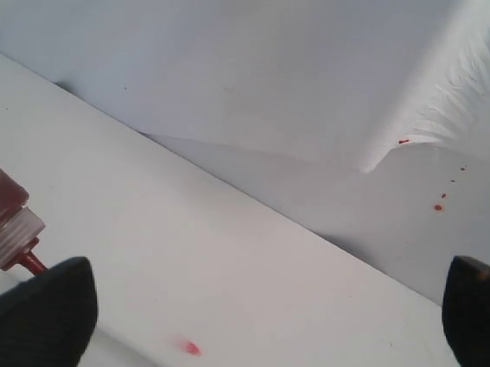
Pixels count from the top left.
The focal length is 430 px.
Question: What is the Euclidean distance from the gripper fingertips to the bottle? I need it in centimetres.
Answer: 23

